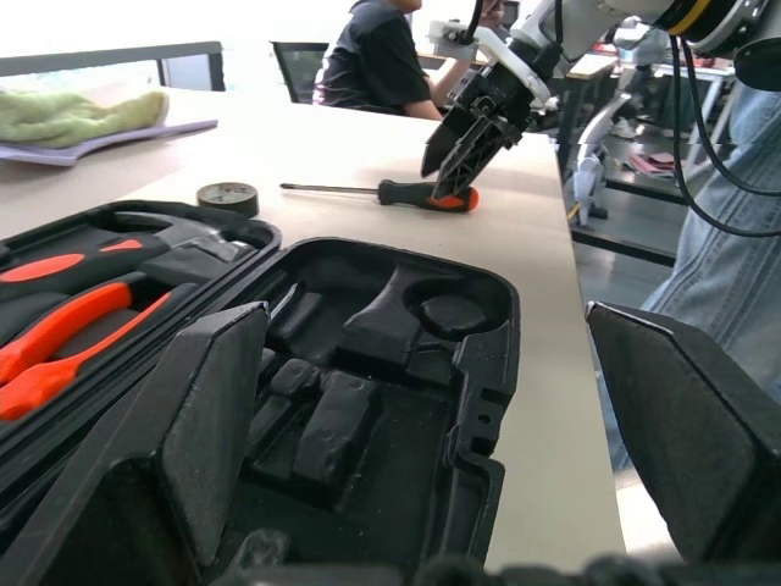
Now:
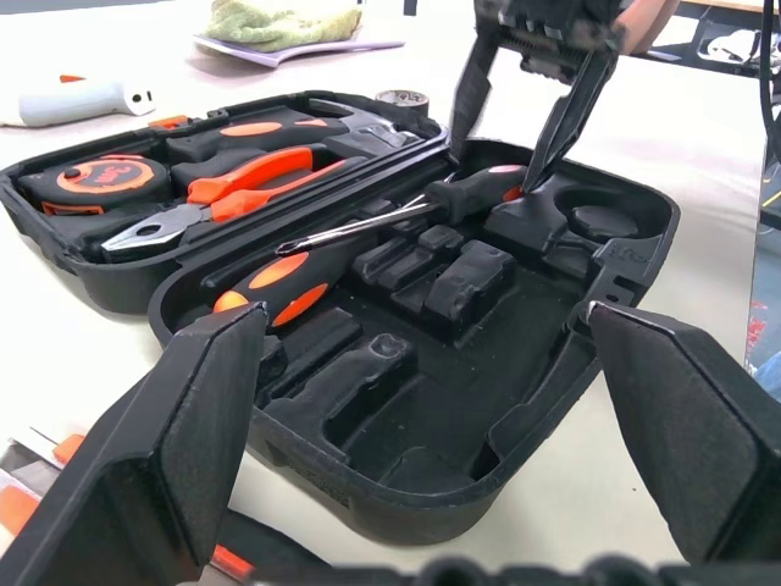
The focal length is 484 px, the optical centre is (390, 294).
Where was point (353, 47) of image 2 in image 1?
[160, 132]
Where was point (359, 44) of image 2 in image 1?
[166, 129]
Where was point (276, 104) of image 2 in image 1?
[74, 224]
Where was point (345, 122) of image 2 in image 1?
[164, 238]
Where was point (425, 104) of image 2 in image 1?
[253, 197]
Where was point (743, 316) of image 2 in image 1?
[591, 384]
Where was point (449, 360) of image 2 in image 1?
[333, 532]
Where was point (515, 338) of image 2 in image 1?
[397, 479]
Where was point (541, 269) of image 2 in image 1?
[405, 381]
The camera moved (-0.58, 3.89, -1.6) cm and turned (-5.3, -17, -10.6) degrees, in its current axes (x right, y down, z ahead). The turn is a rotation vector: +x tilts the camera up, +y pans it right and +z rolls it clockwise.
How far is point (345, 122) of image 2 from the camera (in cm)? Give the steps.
Match in image 1: (164, 238)
Lens distortion: small
Corrected for the turn = (164, 238) rotated by (5.3, 17, 10.6) degrees = (335, 173)
Disparity in y = 173 - 122 = 51 px
Pixels from centre = 173 - 294 = -121 px
Depth = (focal length * move down - pixels from centre * move ahead) / disparity = (484 * 3.89 - (-121) * (-1.6)) / 51 = (1882.76 - 193.6) / 51 = 1689.16 / 51 = 33.1 cm
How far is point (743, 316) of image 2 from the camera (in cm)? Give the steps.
Match in image 1: (591, 384)
Lens distortion: small
Corrected for the turn = (591, 384) rotated by (5.3, 17, 10.6) degrees = (761, 407)
Disparity in y = 407 - 316 = 91 px
Pixels from centre = 407 - 294 = 113 px
Depth = (focal length * move down - pixels from centre * move ahead) / disparity = (484 * 3.89 - 113 * (-1.6)) / 91 = (1882.76 - (-180.8)) / 91 = 2063.56 / 91 = 22.7 cm
